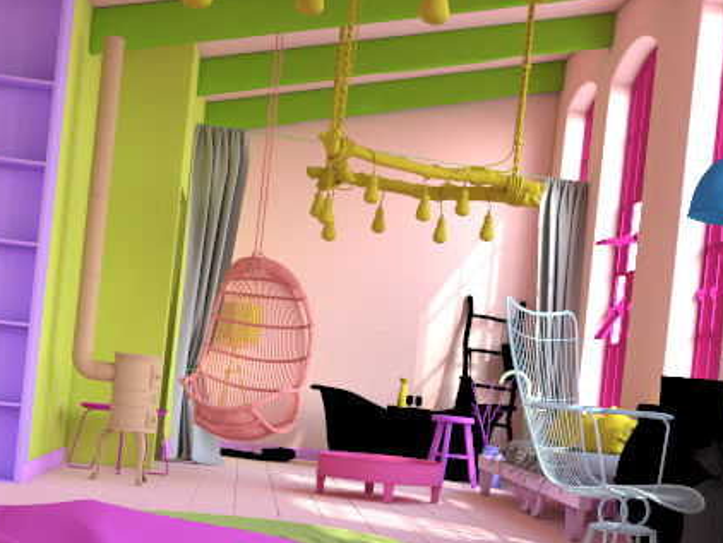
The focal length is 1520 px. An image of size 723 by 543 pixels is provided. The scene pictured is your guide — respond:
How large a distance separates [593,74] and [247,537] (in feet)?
35.5

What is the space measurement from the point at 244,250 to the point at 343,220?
99cm

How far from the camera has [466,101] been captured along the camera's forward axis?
49.0 feet

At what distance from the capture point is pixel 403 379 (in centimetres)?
1375

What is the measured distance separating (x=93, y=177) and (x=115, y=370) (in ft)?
4.04

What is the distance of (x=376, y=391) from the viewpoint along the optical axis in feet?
48.3

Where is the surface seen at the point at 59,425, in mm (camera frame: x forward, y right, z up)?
(10858, -2086, -1083)

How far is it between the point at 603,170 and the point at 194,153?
3.38 meters

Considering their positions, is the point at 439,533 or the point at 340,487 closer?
the point at 439,533

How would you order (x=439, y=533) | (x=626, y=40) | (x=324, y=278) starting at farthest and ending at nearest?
(x=324, y=278)
(x=626, y=40)
(x=439, y=533)

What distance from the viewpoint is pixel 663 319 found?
10182 mm

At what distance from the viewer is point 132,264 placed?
11.4m

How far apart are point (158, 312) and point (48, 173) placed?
2.36 meters

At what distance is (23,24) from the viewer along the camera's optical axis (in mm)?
9502

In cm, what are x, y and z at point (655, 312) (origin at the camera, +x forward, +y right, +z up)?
(1042, 203, -28)

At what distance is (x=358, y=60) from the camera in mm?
12691

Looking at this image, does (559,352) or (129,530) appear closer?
(129,530)

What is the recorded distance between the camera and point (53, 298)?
993 cm

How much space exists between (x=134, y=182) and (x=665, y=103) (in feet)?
12.8

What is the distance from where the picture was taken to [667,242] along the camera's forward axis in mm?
10335

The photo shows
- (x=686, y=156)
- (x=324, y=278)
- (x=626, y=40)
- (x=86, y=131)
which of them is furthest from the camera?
(x=324, y=278)

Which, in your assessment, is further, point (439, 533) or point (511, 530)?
point (511, 530)

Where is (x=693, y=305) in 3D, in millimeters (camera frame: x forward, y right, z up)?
(10091, 2228, -221)
